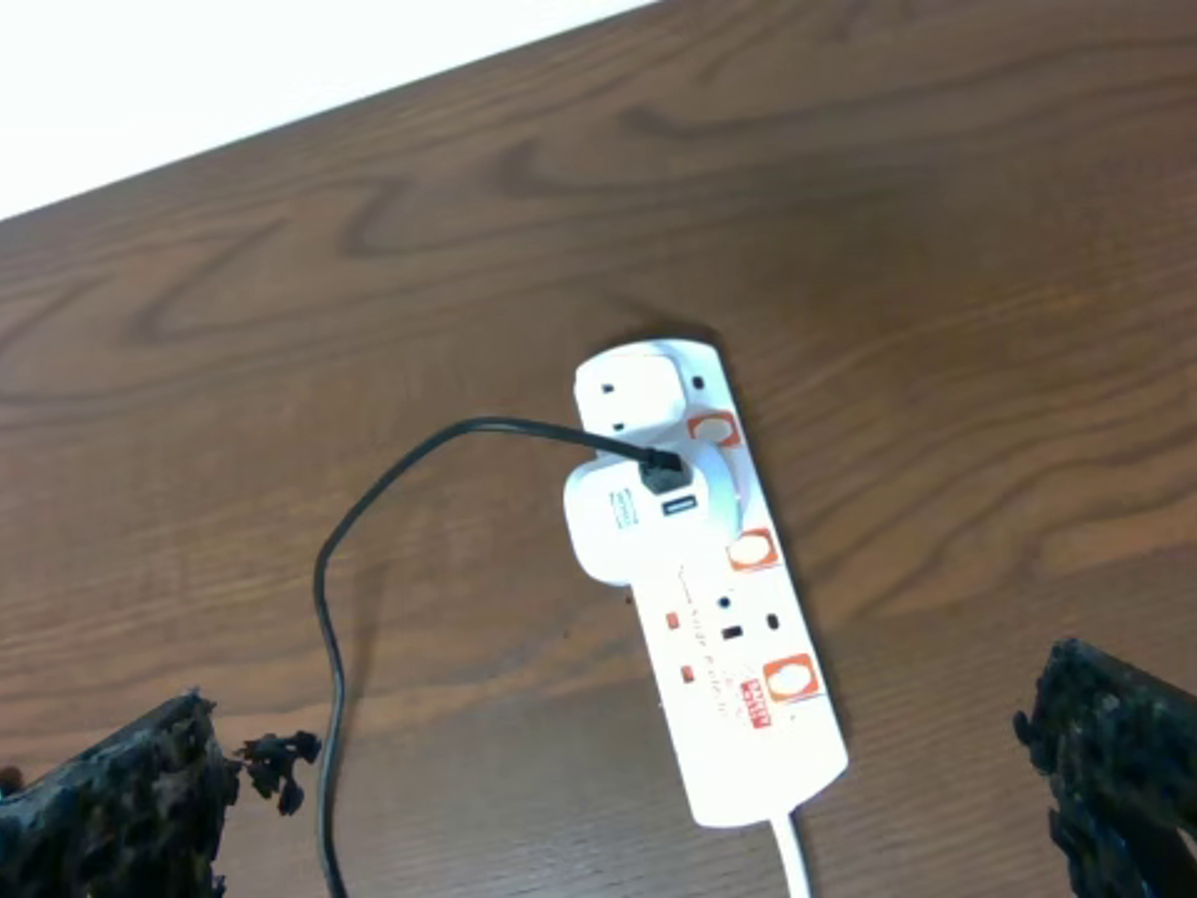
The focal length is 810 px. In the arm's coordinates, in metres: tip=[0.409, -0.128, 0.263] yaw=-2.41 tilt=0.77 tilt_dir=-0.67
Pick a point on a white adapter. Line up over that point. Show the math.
White adapter: pixel (624, 522)
Going straight down, the gripper lands at: (695, 725)
Error right in the image ~ -0.024 m
Error up in the image ~ 0.075 m
Image right, in the arm's axes = (cos(yaw), sin(yaw)) = (cos(-2.41), sin(-2.41)) = (-0.744, -0.668)
Image up, in the arm's axes = (-sin(yaw), cos(yaw)) = (0.668, -0.744)
Move = error right * image right + error up * image up = -0.024 * (-0.744, -0.668) + 0.075 * (0.668, -0.744) = (0.068, -0.040) m
Goal = tip + move = (0.409, -0.128) + (0.068, -0.040) = (0.477, -0.168) m
Distance to move = sqrt(0.068**2 + (-0.040)**2) = 0.079 m
Lined up already (within 0.02 m)? 0.079 >= 0.02, so no
